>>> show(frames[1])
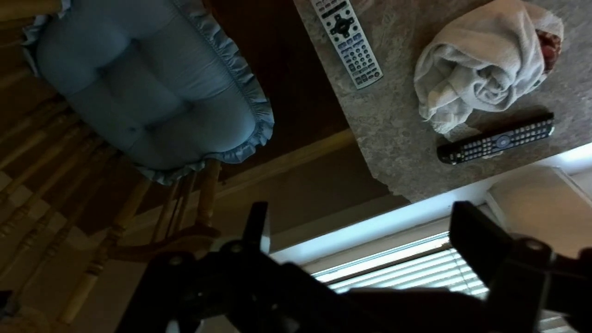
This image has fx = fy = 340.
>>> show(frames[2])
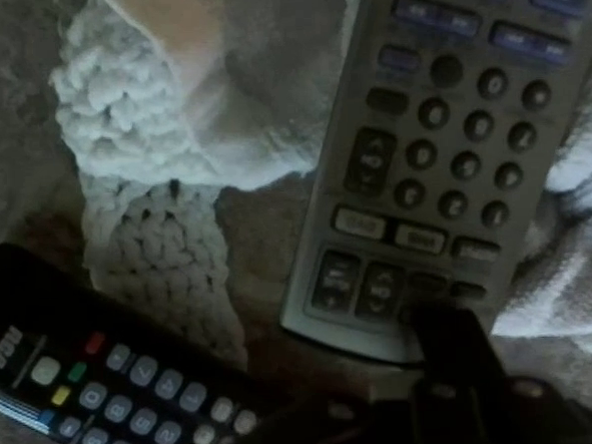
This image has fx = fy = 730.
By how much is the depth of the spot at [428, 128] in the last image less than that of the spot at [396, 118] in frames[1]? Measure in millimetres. 501 millimeters.
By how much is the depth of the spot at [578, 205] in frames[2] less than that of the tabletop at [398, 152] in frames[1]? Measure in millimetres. 520 millimeters.
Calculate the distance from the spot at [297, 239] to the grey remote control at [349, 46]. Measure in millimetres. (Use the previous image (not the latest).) 621 millimeters.
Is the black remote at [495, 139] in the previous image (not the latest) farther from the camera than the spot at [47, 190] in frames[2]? Yes.
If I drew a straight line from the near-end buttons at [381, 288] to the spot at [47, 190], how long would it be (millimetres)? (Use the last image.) 118 millimeters.
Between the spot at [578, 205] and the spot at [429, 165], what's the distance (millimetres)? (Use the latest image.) 52 millimeters.
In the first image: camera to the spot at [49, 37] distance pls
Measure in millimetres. 675 millimeters.
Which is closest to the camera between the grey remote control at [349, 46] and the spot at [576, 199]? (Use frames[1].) The grey remote control at [349, 46].
